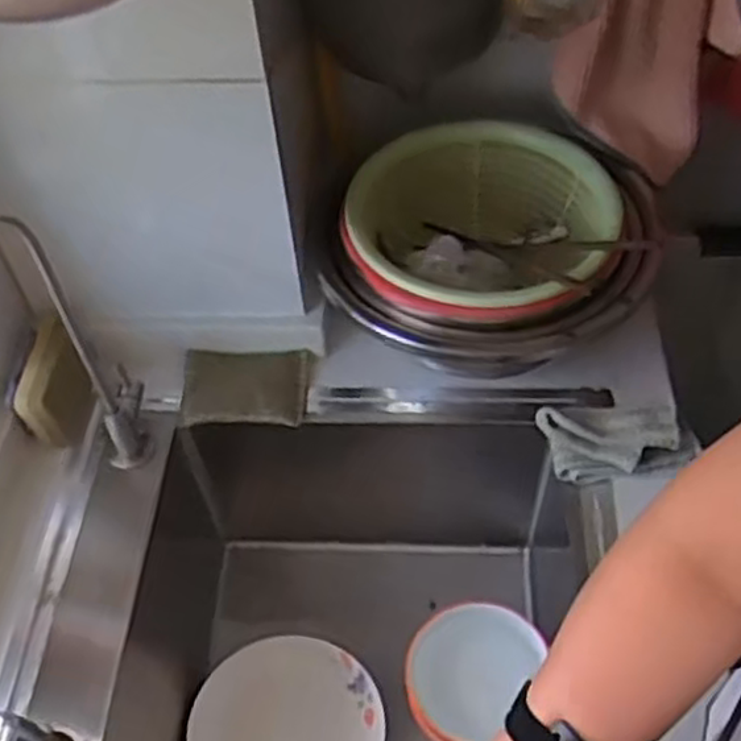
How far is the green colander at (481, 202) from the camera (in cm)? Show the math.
Edge pixels: (339, 222), (623, 222)
Real span ≈ 25.8 cm
Span in pixels = 623 - 339 = 284 px
Focal length ≈ 900 px
Distance = focal length · real span / span in pixels = 900 · 25.8 / 284 = 81.8 cm
